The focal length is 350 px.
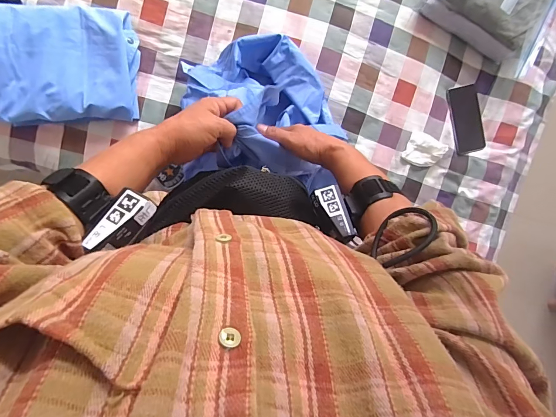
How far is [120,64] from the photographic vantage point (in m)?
0.671

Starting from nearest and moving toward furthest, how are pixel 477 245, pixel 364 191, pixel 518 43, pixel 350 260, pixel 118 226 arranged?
pixel 350 260
pixel 118 226
pixel 364 191
pixel 518 43
pixel 477 245

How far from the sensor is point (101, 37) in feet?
2.198

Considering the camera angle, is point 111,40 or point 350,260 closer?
point 350,260

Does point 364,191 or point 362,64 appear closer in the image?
point 364,191

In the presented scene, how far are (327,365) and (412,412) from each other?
0.150 ft

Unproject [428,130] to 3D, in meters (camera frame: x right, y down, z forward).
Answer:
(0.351, -0.182, 0.797)

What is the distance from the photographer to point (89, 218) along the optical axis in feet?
1.060

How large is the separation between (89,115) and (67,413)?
670mm

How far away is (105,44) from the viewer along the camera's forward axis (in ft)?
2.188

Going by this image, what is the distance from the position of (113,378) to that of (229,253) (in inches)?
4.00

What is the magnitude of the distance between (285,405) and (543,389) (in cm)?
25.1

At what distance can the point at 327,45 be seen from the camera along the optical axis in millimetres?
750

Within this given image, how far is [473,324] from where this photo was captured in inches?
10.44

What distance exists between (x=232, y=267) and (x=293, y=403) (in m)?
0.088

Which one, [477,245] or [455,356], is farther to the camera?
[477,245]

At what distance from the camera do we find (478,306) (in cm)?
27.6

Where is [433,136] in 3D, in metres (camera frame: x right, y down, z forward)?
(0.364, -0.168, 0.798)

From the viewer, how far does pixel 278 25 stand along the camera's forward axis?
73.7 cm

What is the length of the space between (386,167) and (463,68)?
28.7 cm

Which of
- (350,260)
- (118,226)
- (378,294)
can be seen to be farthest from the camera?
(118,226)

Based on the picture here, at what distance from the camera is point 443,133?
802 mm

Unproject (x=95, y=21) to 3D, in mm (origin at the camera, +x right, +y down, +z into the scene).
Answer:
(-357, -366, 674)
